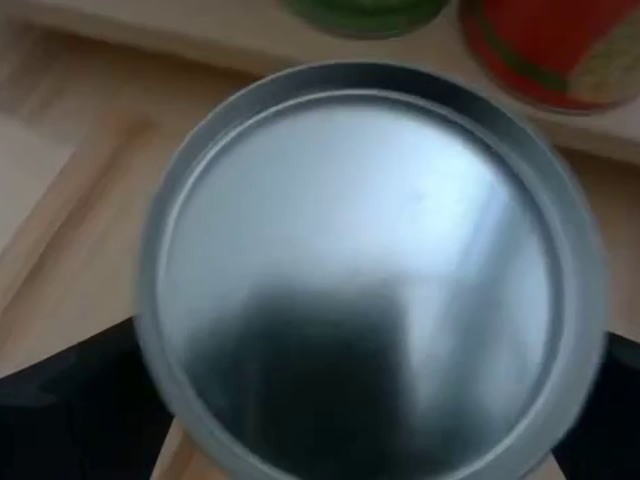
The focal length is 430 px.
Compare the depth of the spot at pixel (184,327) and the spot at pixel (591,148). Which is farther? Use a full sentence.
For the spot at pixel (184,327) versus the spot at pixel (591,148), the deeper object is the spot at pixel (591,148).
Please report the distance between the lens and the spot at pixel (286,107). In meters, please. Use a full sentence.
The spot at pixel (286,107) lies at roughly 0.082 meters from the camera.
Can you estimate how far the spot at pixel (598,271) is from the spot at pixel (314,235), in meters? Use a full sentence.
The straight-line distance between the spot at pixel (314,235) and the spot at pixel (598,271) is 0.050 meters.
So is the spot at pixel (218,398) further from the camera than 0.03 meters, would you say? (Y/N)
Y
